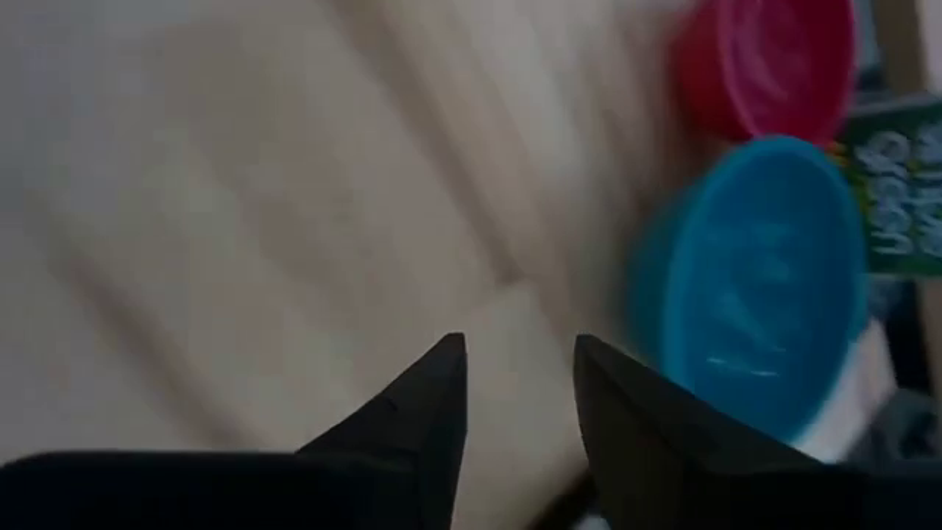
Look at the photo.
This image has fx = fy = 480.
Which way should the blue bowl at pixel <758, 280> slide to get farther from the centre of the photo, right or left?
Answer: right
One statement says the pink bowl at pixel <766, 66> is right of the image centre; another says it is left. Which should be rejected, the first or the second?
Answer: the second
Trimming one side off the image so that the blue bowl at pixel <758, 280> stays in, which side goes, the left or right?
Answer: left
